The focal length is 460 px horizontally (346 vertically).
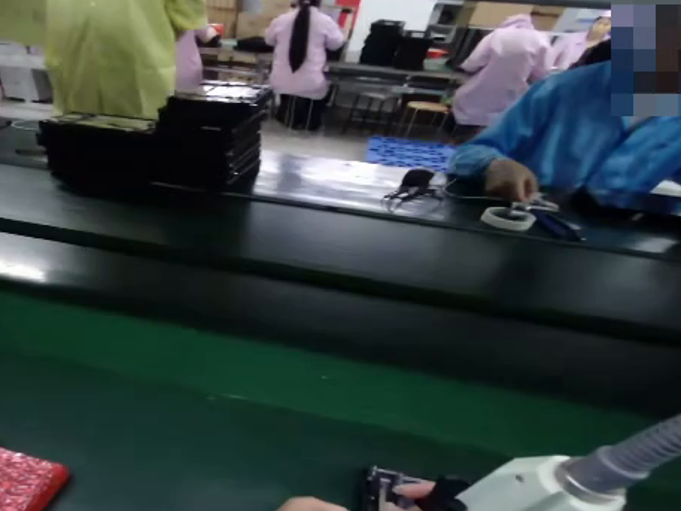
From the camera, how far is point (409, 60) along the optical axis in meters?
3.788

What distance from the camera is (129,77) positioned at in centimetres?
140.9

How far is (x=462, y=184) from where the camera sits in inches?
49.41

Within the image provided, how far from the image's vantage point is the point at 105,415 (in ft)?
1.235

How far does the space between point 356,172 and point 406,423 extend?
90.8 cm

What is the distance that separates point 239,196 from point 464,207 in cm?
48.4

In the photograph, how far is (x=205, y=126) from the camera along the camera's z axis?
89.3 centimetres

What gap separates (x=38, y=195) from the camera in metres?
0.880

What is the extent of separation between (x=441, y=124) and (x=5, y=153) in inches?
133.14

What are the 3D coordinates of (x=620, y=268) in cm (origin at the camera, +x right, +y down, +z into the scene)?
(57.1, 5.5, 114.6)

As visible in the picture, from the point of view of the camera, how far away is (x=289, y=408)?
41.7 centimetres

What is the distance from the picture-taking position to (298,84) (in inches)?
145.91

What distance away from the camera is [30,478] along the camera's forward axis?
0.284 metres

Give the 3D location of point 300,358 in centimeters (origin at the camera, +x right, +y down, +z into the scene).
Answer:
(-4.6, 16.3, 54.4)

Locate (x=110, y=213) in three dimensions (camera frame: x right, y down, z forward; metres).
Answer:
(-0.445, -0.114, 0.873)
